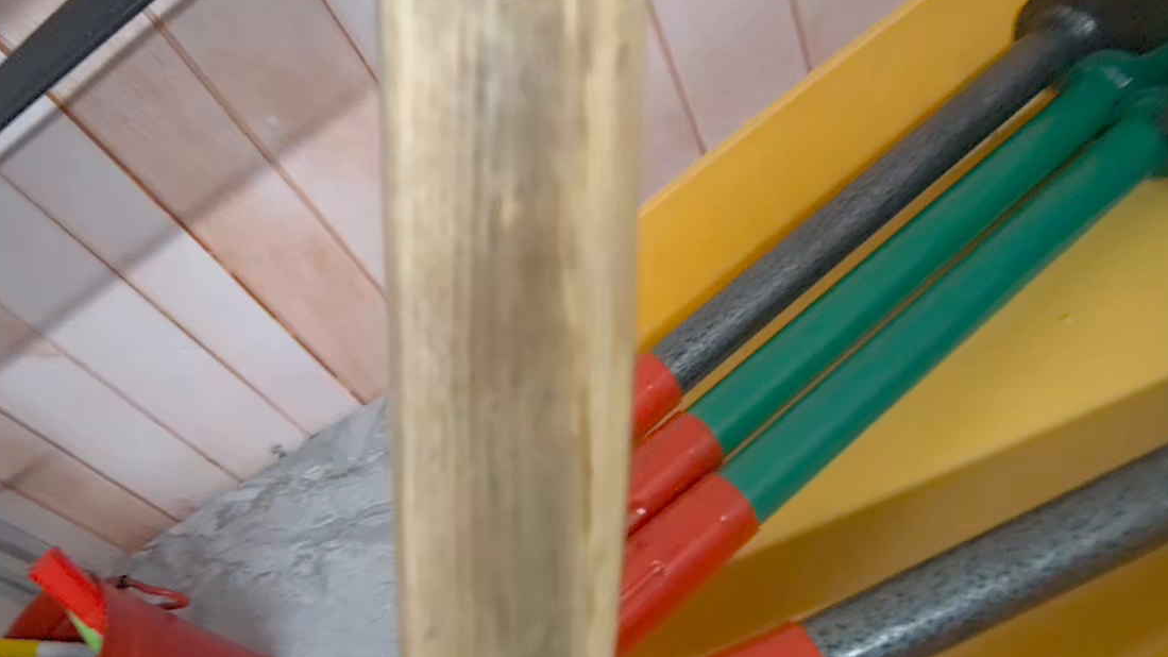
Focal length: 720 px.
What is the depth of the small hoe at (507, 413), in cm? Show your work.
Physical size ≈ 1.9 cm
Edge pixels: (394, 413), (629, 413)
Size in the image = 629 - 394 = 235 px
Distance = focal length × physical size / size in the image = 720 × 1.9 / 235 = 5.8 cm
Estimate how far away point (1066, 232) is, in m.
0.258
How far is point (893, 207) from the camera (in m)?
0.280
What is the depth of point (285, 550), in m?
0.450
